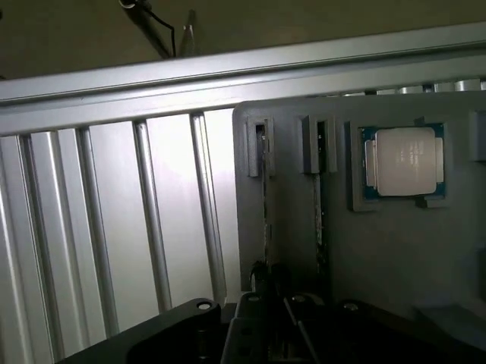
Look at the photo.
* **the processor chip seen at x=402, y=159 - width:** 49 mm
* **measured distance the grey holder seen at x=380, y=251 to the processor chip seen at x=402, y=159:** 61 mm
* **the processor chip seen at x=402, y=159 z distance from camera:** 179 mm
